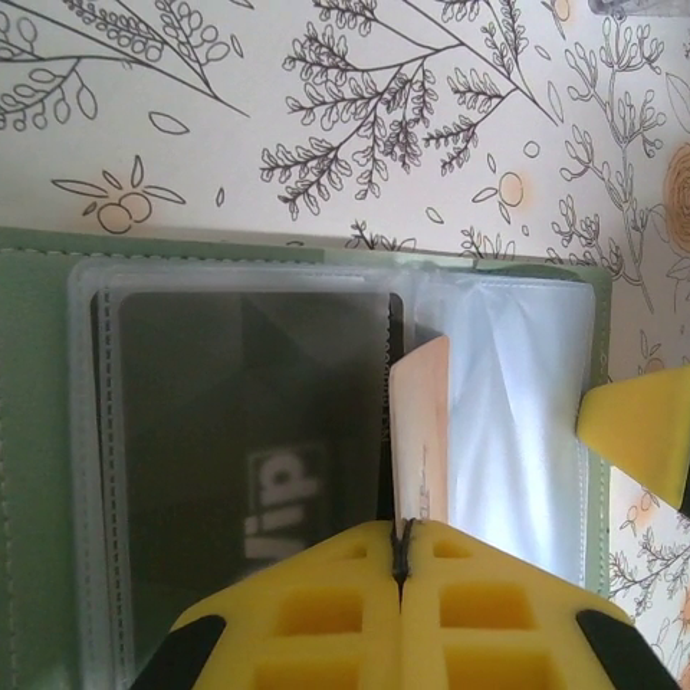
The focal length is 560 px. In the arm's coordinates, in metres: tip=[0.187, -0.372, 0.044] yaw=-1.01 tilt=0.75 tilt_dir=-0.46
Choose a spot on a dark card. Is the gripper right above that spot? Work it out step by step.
Dark card: at (240, 460)
Spot straight below the gripper: (317, 505)
Offset right in the image ≈ -0.016 m
Offset up in the image ≈ 0.012 m
Image right, in the arm's axes = (cos(yaw), sin(yaw)) = (cos(-1.01), sin(-1.01)) = (0.532, -0.847)
Image up, in the arm's axes = (-sin(yaw), cos(yaw)) = (0.847, 0.532)
Move = offset right × image right + offset up × image up = -0.016 × (0.532, -0.847) + 0.012 × (0.847, 0.532) = (0.002, 0.020) m
Goal = tip + move = (0.187, -0.372) + (0.002, 0.020) = (0.189, -0.352) m
Length of the move = √(0.002² + 0.020²) = 0.02010 m
Lined up (within 0.02 m)? 0.02010 ≥ 0.02, so no
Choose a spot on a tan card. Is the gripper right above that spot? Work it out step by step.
Tan card: at (420, 417)
Spot straight below the gripper: (317, 505)
Offset right in the image ≈ 0.013 m
Offset up in the image ≈ 0.019 m
Image right, in the arm's axes = (cos(yaw), sin(yaw)) = (cos(-1.01), sin(-1.01)) = (0.532, -0.847)
Image up, in the arm's axes = (-sin(yaw), cos(yaw)) = (0.847, 0.532)
Move = offset right × image right + offset up × image up = 0.013 × (0.532, -0.847) + 0.019 × (0.847, 0.532) = (0.023, -0.001) m
Goal = tip + move = (0.187, -0.372) + (0.023, -0.001) = (0.210, -0.373) m
Length of the move = √(0.023² + (-0.001)²) = 0.023 m
Lined up (within 0.02 m)? 0.023 ≥ 0.02, so no
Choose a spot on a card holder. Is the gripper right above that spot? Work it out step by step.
Card holder: at (25, 431)
Spot straight below the gripper: (317, 505)
Offset right in the image ≈ -0.049 m
Offset up in the image ≈ 0.023 m
Image right, in the arm's axes = (cos(yaw), sin(yaw)) = (cos(-1.01), sin(-1.01)) = (0.532, -0.847)
Image up, in the arm's axes = (-sin(yaw), cos(yaw)) = (0.847, 0.532)
Move = offset right × image right + offset up × image up = -0.049 × (0.532, -0.847) + 0.023 × (0.847, 0.532) = (-0.007, 0.054) m
Goal = tip + move = (0.187, -0.372) + (-0.007, 0.054) = (0.180, -0.318) m
Length of the move = √((-0.007)² + 0.054²) = 0.054 m
Lined up (within 0.02 m)? 0.054 ≥ 0.02, so no
